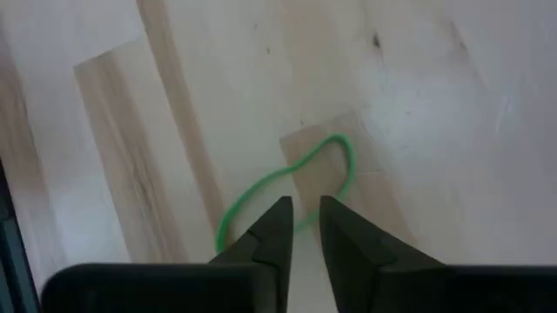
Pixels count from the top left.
### Judging by depth only, is point (x=337, y=290) nearer to the viewer than point (x=521, y=40)? Return a boolean.
true

### Guess how far point (x=538, y=104) is from the lens. Give it in cm. Round it.
Depth: 12 cm.

### Give me the range from the camera to point (x=518, y=129). Give it in cm. Round it.
Roughly 12 cm.

### Can you estimate how far point (x=301, y=208) is from point (x=178, y=236) in cm? Round it.
That's roughly 6 cm.

### What is the depth value of point (x=433, y=136) in cm? Round it.
I'd estimate 12 cm.

